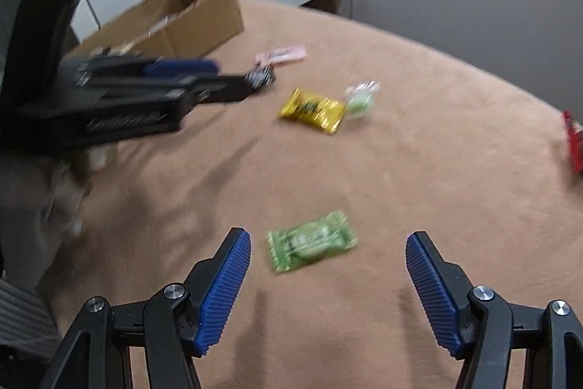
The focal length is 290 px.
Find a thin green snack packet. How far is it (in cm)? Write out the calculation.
Location: (300, 246)
Endpoints: (270, 254), (351, 229)
Apparent size = √((351 - 270)² + (254 - 229)²) = 85 px
Physical size ≈ 4.8 cm
Distance from the camera = focal length · physical size / apparent size = 290 · 4.8 / 85 = 16.4 cm
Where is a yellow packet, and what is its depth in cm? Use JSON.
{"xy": [316, 110], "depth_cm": 21.3}
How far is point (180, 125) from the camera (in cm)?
12.1
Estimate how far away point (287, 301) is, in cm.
14.1
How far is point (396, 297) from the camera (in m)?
0.137
